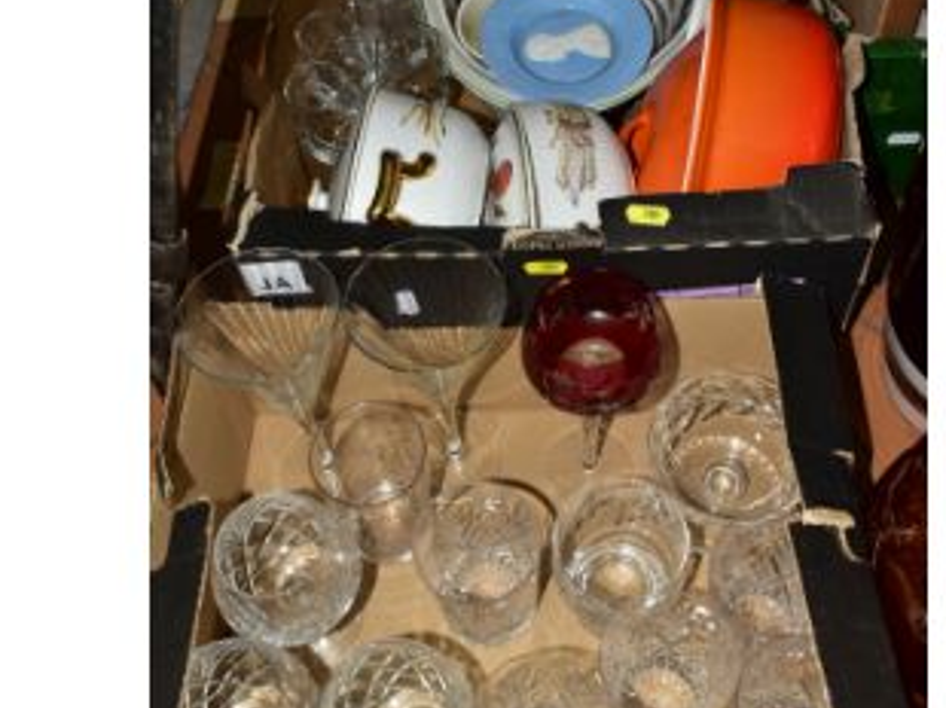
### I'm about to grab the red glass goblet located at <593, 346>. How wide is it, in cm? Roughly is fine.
Around 8 cm across.

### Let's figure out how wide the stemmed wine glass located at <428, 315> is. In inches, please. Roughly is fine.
About 4 in.

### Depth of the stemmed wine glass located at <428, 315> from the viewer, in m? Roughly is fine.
It's 1.04 m away.

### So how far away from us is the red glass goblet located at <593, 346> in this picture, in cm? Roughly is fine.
The depth is 100 cm.

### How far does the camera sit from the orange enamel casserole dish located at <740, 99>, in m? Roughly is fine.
Depth: 1.04 m.

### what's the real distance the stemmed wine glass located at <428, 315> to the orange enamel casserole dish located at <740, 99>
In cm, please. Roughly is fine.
Just about 22 cm.

